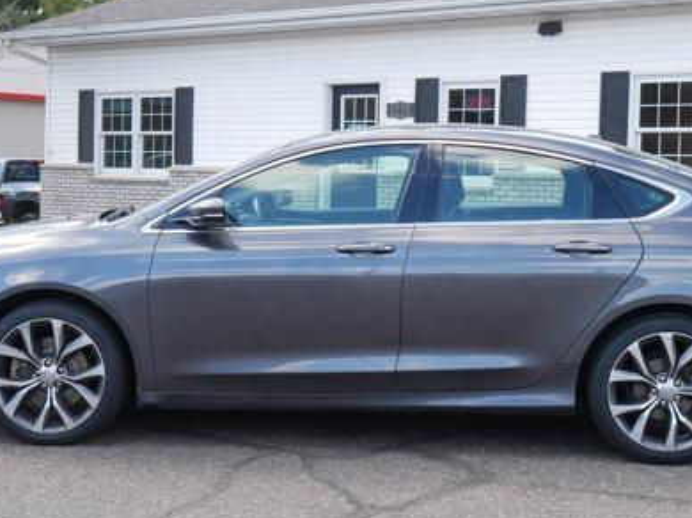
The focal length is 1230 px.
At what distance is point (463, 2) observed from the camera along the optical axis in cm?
1635

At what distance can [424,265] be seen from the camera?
5709 millimetres

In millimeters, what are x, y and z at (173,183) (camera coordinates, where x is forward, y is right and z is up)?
(19950, -2809, 1225)

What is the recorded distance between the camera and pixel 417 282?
5.70 m

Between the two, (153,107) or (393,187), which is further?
(153,107)

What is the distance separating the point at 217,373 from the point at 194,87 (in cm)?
1453

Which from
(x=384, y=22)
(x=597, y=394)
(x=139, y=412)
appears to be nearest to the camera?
(x=597, y=394)

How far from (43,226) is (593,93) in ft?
35.9

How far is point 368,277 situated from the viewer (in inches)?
225

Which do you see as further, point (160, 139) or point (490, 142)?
point (160, 139)

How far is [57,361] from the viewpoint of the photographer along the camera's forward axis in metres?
5.88

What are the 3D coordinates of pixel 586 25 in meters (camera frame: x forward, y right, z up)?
(15.95, 3.14, 3.04)

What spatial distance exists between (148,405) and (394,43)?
12.5 metres

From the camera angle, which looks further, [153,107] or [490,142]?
[153,107]

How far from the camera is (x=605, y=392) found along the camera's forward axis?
5.67 metres

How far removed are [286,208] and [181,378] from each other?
3.14ft

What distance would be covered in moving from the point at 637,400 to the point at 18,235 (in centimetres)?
310

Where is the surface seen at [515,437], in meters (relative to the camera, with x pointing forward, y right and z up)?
(6.23, 0.86, -0.90)

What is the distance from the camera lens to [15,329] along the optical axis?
19.3 ft

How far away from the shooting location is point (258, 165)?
236 inches

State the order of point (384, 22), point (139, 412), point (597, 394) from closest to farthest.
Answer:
point (597, 394)
point (139, 412)
point (384, 22)

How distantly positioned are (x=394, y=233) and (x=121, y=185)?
50.4 ft

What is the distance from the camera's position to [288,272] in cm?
577
